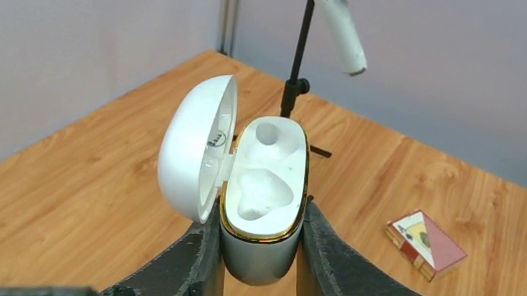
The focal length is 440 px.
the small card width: 8.8 centimetres
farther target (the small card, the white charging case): the small card
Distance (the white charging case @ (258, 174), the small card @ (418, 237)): 51.1 centimetres
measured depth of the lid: 10.5 centimetres
